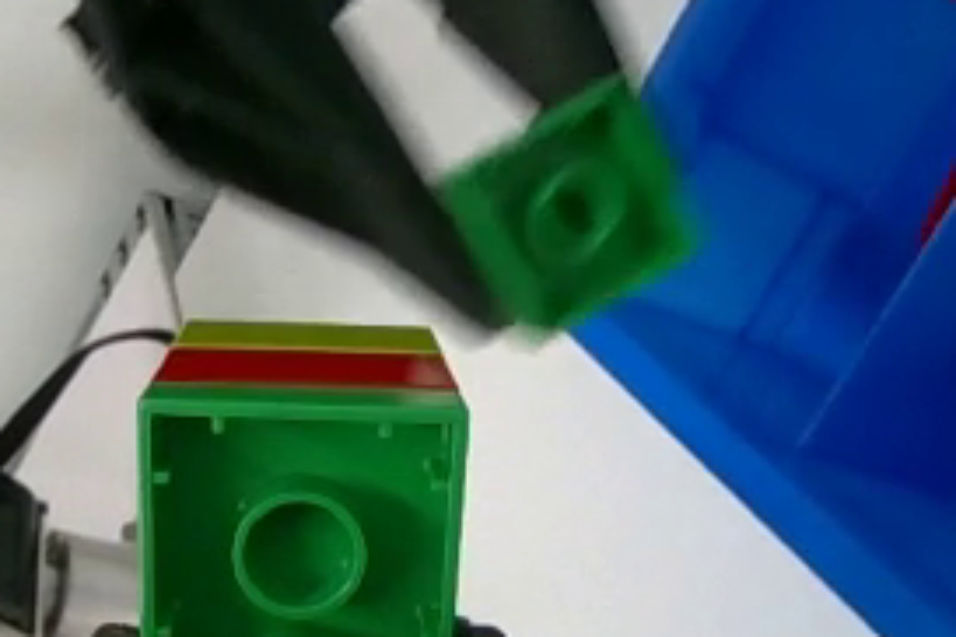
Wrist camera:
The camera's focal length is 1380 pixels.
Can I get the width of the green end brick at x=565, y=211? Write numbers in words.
Four centimetres.
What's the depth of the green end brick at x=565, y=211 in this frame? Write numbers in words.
Twenty-three centimetres.
